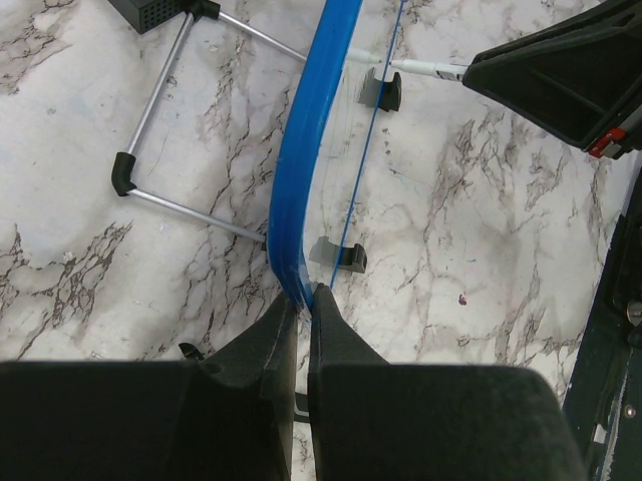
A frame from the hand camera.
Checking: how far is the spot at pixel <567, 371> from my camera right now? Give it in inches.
I'd say 14.1 inches.
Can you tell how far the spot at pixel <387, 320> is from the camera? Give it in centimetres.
Depth: 29.6 centimetres.
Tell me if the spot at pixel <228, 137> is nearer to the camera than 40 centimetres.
Yes
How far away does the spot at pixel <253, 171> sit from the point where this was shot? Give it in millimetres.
Roughly 275 millimetres from the viewpoint.
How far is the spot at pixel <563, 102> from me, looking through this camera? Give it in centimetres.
22.4 centimetres, roughly.
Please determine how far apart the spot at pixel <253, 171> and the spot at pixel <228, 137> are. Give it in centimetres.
~2.9 centimetres
